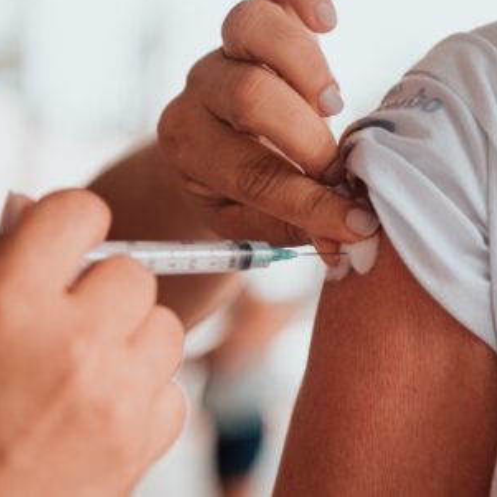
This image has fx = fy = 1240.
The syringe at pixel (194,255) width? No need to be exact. about 11 mm
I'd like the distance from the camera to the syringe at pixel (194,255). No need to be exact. about 432 mm
